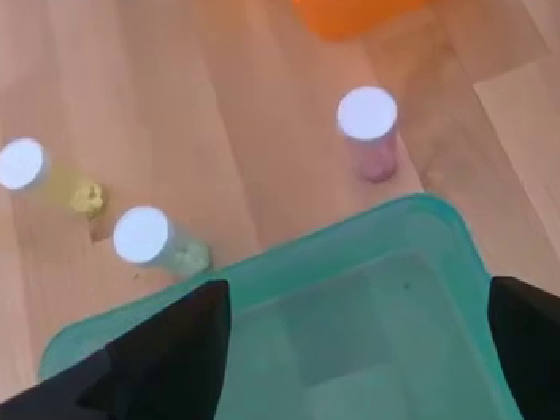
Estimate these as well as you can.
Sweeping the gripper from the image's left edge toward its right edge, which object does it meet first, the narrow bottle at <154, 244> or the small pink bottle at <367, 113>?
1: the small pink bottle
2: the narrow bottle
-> 2
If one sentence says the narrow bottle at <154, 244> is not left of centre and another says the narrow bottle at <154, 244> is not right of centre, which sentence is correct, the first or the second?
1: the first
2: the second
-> 2
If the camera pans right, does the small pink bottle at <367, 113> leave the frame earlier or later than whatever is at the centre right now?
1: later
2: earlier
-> 1
